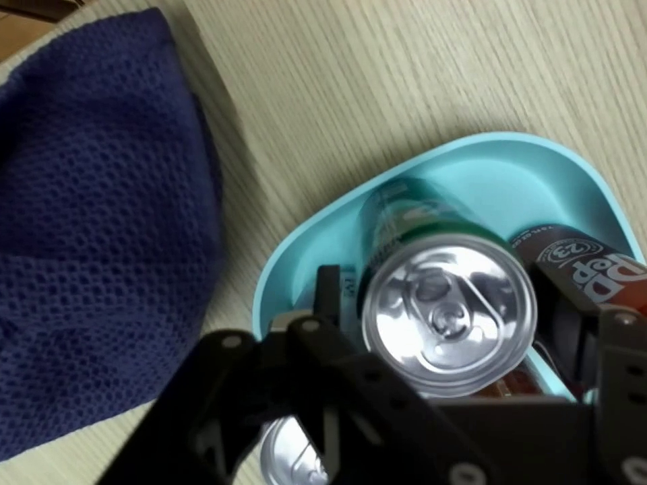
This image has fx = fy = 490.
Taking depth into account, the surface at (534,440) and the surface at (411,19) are 0.204 m apart.
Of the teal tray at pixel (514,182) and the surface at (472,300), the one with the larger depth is the teal tray at pixel (514,182).
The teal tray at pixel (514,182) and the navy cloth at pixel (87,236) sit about 0.199 m from each other.
